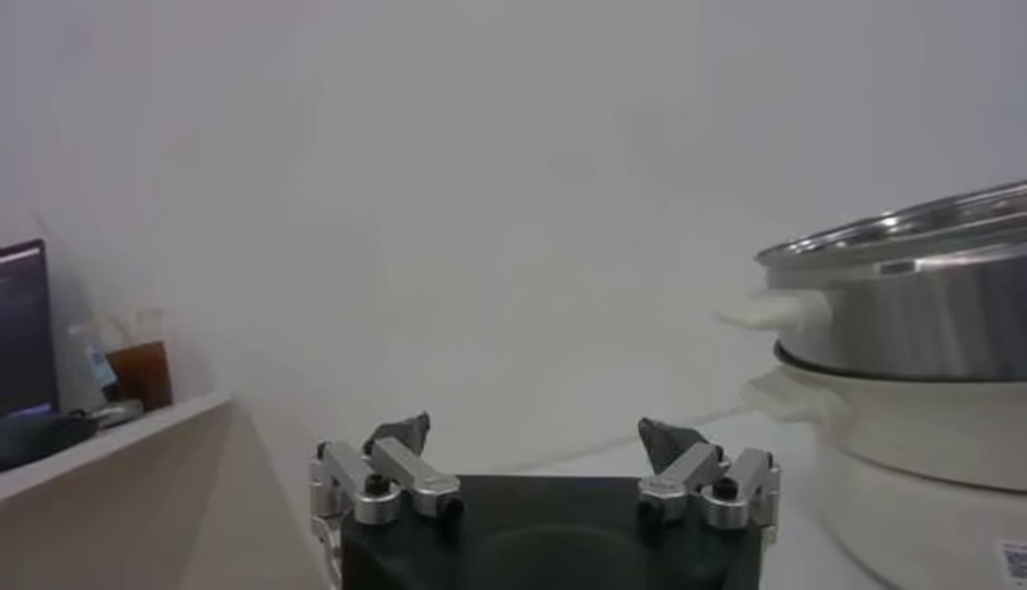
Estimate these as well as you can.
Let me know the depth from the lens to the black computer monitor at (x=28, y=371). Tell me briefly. 0.651 m from the camera.
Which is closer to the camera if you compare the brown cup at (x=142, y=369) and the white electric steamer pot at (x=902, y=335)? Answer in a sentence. It's the white electric steamer pot.
